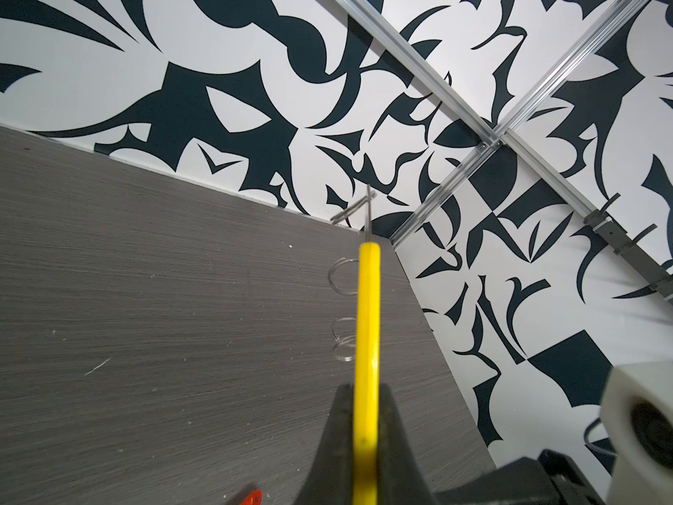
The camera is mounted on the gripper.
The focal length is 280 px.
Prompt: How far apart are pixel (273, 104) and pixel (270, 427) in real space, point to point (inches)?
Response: It comes to 20 inches.

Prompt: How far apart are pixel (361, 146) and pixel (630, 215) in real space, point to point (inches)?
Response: It comes to 23 inches.

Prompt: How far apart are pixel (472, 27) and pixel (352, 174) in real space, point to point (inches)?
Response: It comes to 15 inches.

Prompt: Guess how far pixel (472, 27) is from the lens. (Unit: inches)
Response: Depth: 21 inches.

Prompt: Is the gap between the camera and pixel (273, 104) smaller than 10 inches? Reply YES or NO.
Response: NO

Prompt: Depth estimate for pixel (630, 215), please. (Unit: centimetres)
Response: Pixel (630, 215) sits about 51 centimetres away.

